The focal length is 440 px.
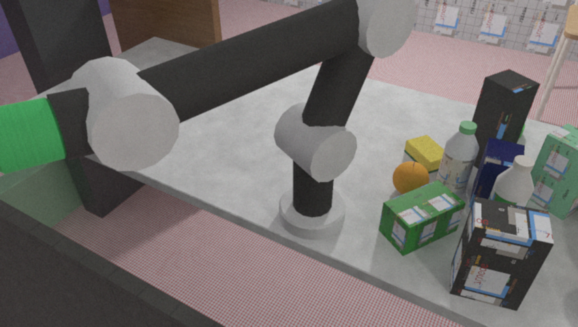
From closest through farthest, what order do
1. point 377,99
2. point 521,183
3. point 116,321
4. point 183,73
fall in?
point 183,73, point 116,321, point 521,183, point 377,99

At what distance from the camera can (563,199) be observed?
0.83m

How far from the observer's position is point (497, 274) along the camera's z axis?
664 millimetres

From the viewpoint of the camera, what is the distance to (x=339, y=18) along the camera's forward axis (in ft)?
1.98

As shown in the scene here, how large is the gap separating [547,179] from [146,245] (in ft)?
4.20

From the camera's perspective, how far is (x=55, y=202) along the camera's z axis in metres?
1.64

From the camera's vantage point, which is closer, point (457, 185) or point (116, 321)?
point (116, 321)

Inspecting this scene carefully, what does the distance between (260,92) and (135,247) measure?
30.30 inches

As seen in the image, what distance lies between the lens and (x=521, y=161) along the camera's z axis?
72.8cm

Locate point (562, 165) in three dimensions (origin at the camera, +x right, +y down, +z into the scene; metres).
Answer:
(0.499, 0.003, 0.810)

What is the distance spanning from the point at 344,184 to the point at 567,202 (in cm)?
41.7

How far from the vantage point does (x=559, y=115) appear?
7.369 ft

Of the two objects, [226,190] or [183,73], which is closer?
[183,73]

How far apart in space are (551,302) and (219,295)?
38.87 inches

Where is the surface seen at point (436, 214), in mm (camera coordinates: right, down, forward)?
(253, 88, 762)

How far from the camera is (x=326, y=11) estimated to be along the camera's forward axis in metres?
0.60

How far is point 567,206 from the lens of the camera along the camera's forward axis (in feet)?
2.72
